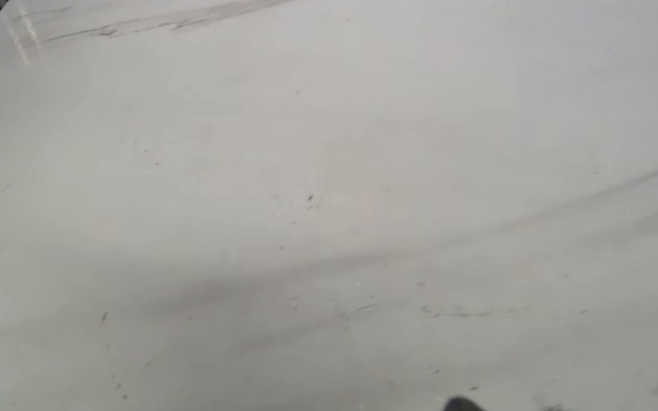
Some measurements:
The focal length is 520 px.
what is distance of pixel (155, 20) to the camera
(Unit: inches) 15.7 inches
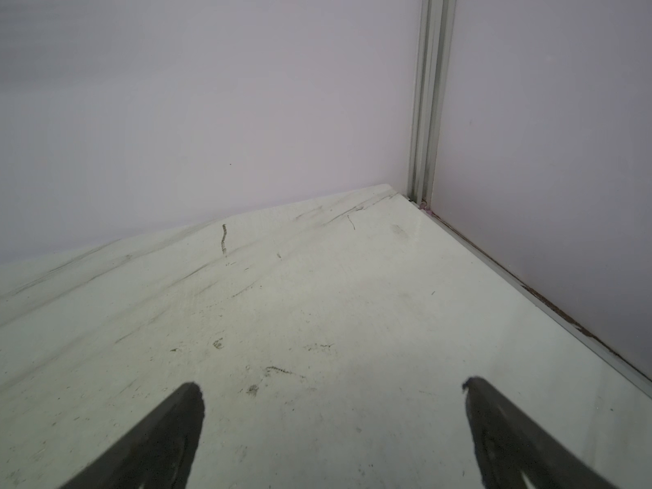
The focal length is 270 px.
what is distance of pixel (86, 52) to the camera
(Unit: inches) 11.4 inches
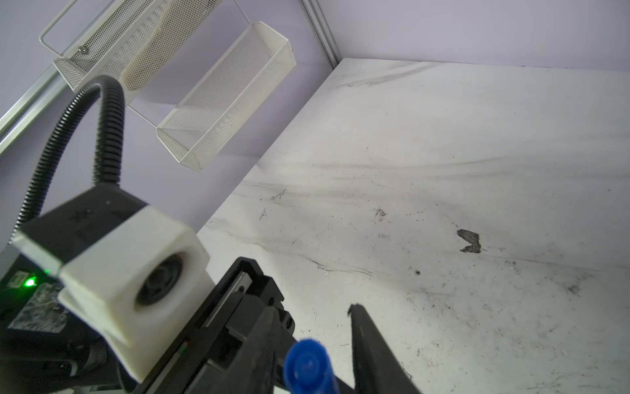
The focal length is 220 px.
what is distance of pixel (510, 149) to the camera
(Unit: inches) 11.8 inches
